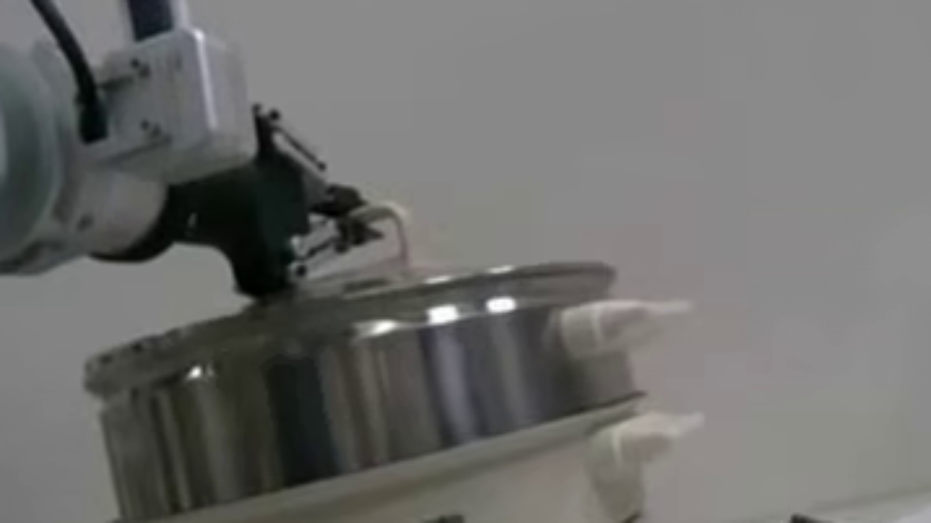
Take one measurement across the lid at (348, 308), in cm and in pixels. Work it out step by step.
True span ≈ 24.5 cm
Edge pixels: (89, 360), (587, 262)
Apparent span = √((587 − 89)² + (360 − 262)²) = 508 px
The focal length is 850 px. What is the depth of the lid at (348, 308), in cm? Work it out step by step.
Depth = focal length × true span ÷ apparent span = 850 × 24.5 ÷ 508 = 41.0 cm
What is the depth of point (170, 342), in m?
0.38
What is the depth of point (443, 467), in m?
0.37
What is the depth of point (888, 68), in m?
0.74
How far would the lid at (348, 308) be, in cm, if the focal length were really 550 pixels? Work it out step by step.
Depth = focal length × true span ÷ apparent span = 550 × 24.5 ÷ 508 = 26.5 cm
